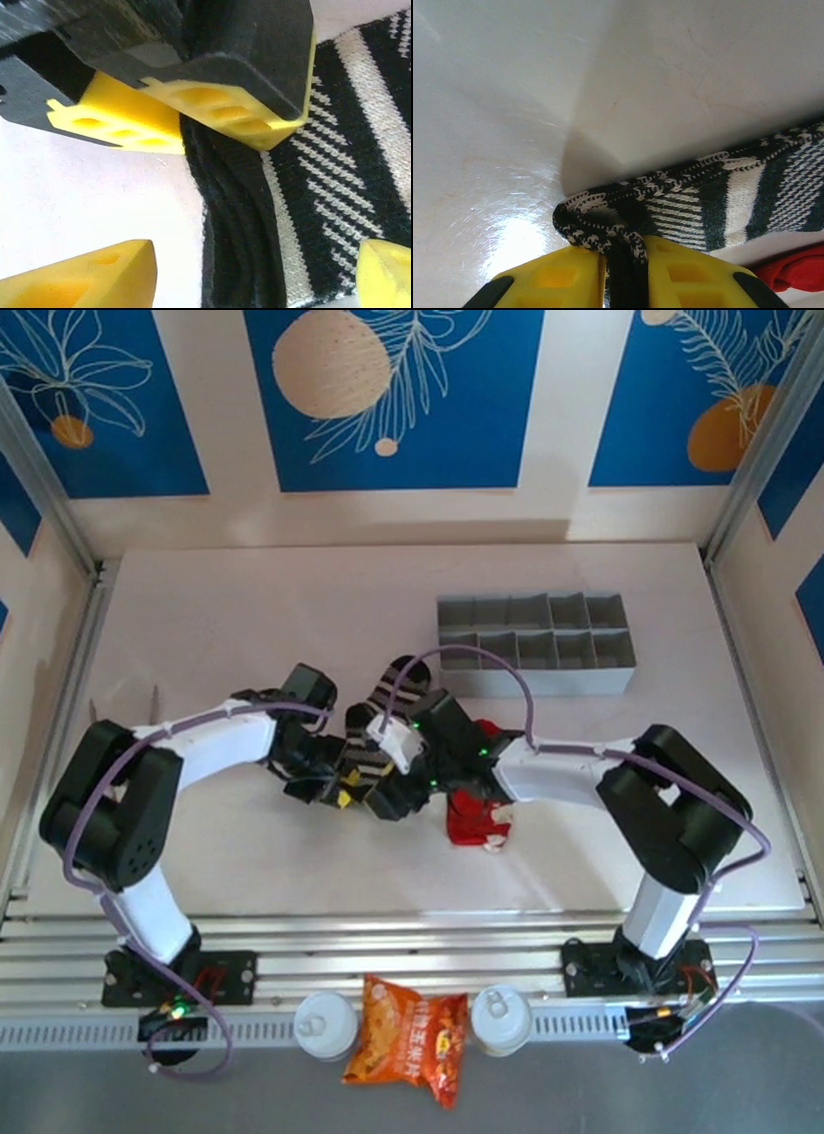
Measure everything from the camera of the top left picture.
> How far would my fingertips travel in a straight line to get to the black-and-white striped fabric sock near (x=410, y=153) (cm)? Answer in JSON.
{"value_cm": 7}
